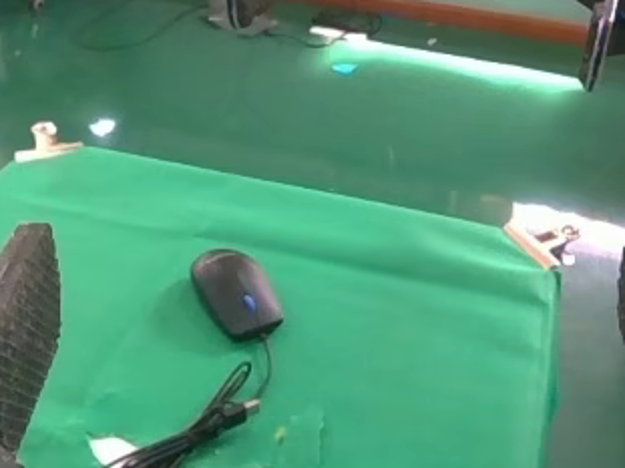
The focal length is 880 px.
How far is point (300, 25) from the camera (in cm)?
325.3
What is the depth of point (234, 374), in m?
0.70
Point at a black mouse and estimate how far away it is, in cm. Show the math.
Pixel: (234, 290)
Edges: (206, 308), (265, 279)
Size in pixels = √((265 − 206)² + (308 − 279)²) = 66 px
Real size ≈ 5.8 cm
Distance from the camera = focal length × real size / size in pixels = 880 × 5.8 / 66 = 77.3 cm
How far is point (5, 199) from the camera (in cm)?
89.1
